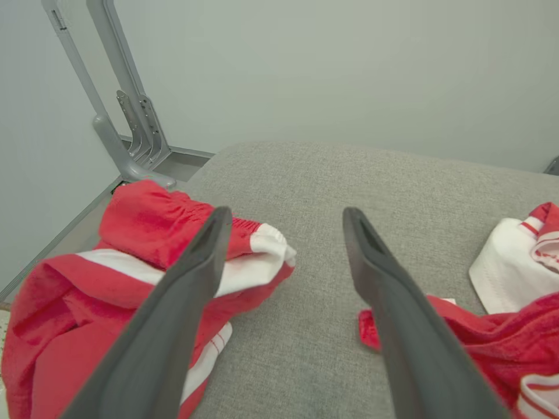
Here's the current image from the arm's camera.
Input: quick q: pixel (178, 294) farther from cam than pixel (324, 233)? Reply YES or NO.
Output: NO
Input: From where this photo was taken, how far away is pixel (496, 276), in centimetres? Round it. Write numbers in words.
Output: Twenty centimetres
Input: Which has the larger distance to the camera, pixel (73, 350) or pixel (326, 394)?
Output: Pixel (326, 394)
